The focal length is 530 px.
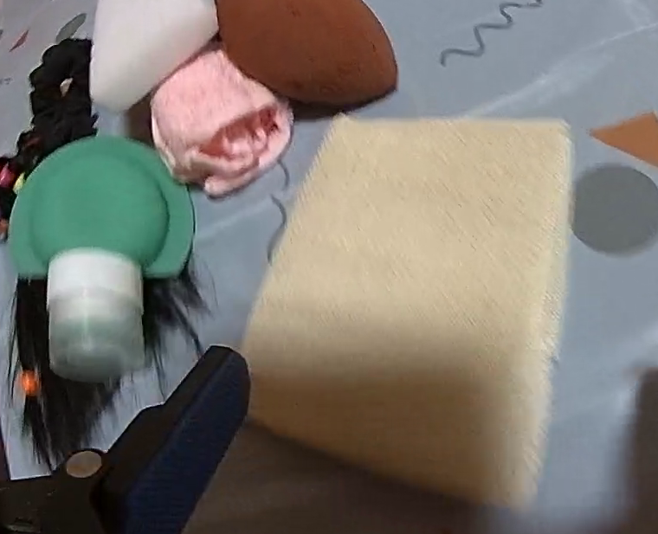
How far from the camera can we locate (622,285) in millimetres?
129

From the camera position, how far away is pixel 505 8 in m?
0.188

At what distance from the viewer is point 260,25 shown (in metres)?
0.169

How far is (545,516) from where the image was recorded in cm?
11.4

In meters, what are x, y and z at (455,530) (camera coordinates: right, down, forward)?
(0.028, 0.068, 0.121)

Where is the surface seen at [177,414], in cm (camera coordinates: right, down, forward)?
(-2.9, 2.7, 9.3)

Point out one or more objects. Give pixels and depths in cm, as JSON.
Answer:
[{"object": "cream sponge", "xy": [417, 302], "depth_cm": 14.0}, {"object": "white sponge", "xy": [149, 25], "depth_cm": 18.0}, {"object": "green squeeze bottle", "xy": [101, 233], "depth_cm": 17.0}, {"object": "pink cloth", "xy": [222, 129], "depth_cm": 17.7}, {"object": "brown oval sponge", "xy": [305, 38], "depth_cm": 16.8}]

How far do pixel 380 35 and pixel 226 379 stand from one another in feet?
0.430

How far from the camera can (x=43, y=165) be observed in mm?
188

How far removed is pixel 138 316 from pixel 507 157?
12.9cm

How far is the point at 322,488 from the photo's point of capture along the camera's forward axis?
14.0 centimetres

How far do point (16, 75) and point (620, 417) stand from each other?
1.415 ft

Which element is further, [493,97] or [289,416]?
[493,97]

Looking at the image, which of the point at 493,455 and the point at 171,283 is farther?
the point at 171,283

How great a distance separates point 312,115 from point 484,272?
10.0 cm

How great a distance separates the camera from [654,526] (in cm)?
10.1

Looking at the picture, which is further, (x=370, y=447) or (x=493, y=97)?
(x=493, y=97)

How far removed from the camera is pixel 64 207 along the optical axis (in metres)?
0.175
